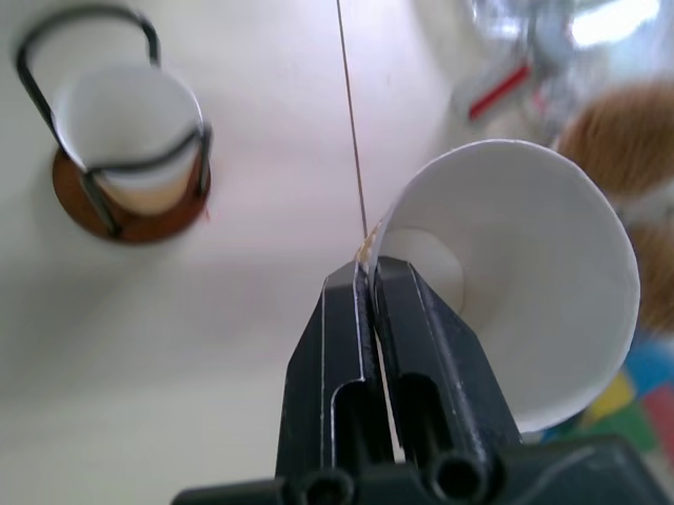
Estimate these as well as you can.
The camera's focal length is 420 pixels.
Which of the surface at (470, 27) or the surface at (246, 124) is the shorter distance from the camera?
the surface at (246, 124)
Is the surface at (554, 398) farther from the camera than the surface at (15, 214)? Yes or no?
no
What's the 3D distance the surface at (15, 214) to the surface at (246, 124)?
0.168 m
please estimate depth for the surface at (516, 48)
0.364 m
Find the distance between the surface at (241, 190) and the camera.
0.318 m
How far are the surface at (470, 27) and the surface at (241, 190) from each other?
0.327 m
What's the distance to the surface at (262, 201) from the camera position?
0.325 m
